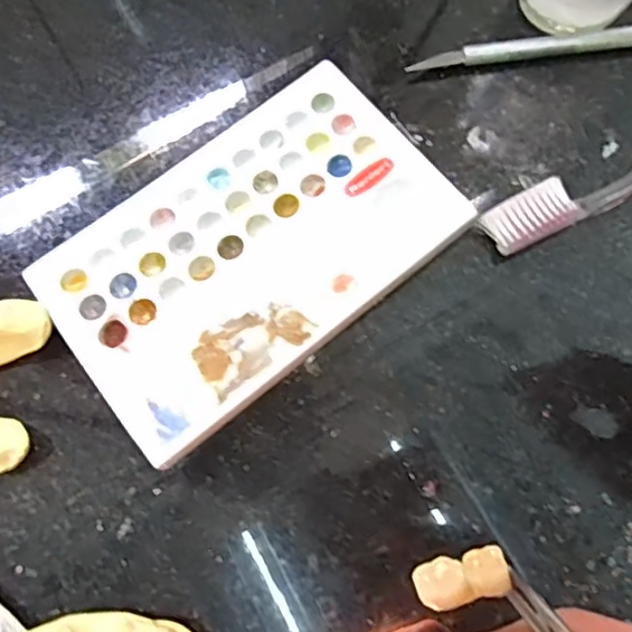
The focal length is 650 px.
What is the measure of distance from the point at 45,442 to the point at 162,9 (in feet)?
0.650

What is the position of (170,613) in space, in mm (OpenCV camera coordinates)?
(-50, 101, 223)

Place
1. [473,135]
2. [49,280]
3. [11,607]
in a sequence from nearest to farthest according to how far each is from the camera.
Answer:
[11,607] < [49,280] < [473,135]

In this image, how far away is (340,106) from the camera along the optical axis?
268 millimetres

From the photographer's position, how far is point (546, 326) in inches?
9.78

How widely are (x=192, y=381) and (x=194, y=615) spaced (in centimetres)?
7.9

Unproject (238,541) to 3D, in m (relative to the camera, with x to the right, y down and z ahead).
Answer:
(-0.027, 0.080, 0.230)

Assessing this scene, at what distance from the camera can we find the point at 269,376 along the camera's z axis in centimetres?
23.6

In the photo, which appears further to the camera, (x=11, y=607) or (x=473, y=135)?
(x=473, y=135)

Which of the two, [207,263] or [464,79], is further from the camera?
[464,79]

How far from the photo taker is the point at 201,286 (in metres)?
0.247

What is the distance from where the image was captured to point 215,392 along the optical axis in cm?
23.4

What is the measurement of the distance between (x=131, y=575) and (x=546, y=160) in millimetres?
227

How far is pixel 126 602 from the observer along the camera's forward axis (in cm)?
22.4

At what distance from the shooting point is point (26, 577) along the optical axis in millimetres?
228

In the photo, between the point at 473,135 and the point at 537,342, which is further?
the point at 473,135

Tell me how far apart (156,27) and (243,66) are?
0.152 feet

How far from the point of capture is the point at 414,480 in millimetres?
234

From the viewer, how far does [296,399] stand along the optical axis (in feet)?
0.798

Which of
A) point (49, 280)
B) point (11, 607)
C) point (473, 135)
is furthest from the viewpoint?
point (473, 135)

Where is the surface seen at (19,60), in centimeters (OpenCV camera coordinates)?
(-13.3, -11.4, 29.0)

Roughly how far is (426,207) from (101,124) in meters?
0.145

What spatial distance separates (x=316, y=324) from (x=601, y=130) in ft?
0.491
